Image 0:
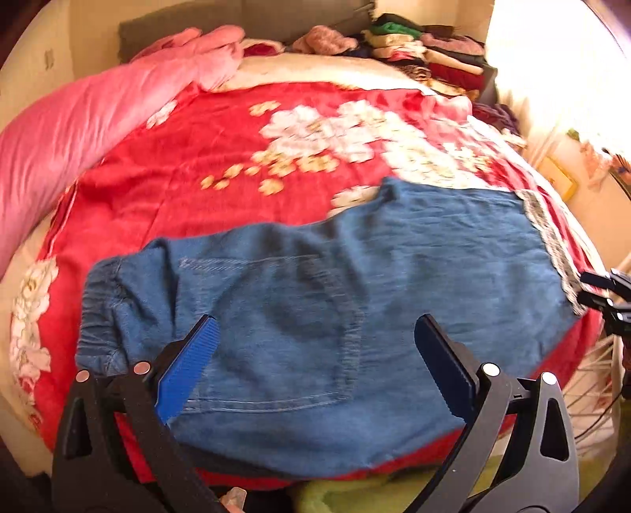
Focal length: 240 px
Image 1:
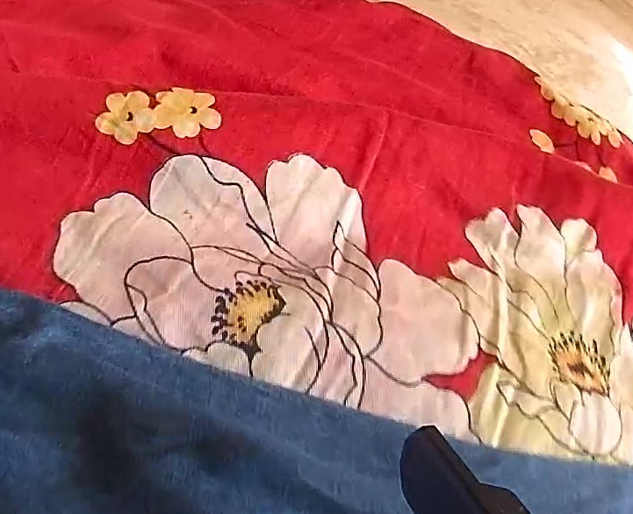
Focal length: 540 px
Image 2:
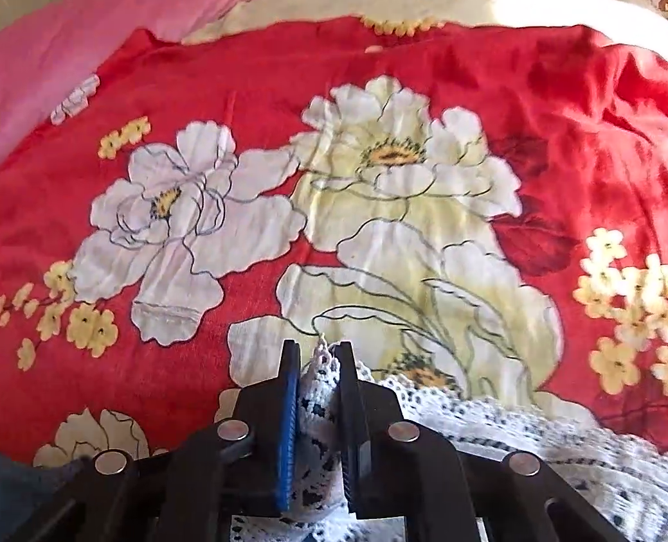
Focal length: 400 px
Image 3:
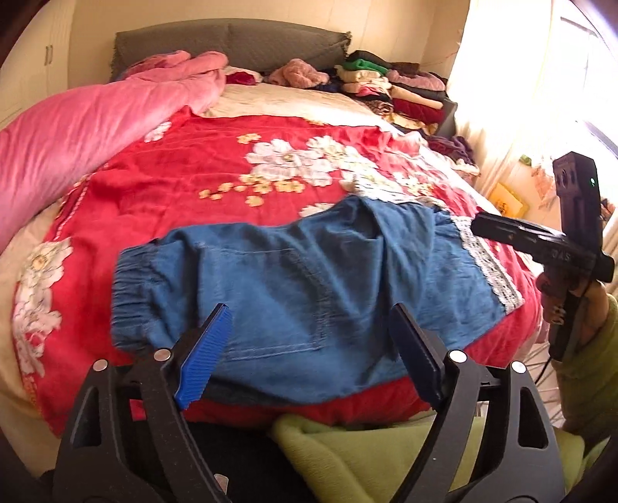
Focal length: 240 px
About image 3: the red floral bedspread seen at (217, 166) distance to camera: 34.9 cm
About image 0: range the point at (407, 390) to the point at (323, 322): 7.4 cm
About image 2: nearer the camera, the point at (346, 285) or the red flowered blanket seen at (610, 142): The point at (346, 285)
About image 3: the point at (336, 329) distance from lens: 20.3 cm
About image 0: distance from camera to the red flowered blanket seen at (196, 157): 26.6 cm
